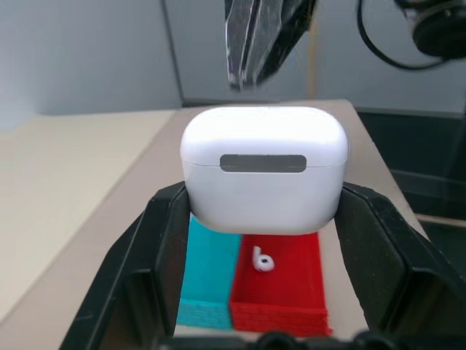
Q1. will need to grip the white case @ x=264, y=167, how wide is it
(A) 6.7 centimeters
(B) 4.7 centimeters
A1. B

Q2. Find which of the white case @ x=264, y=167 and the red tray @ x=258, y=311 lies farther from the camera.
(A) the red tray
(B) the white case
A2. A

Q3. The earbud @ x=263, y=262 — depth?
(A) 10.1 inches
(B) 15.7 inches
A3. A

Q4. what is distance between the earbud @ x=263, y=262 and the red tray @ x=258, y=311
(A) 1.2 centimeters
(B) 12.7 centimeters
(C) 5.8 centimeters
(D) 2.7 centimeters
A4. C

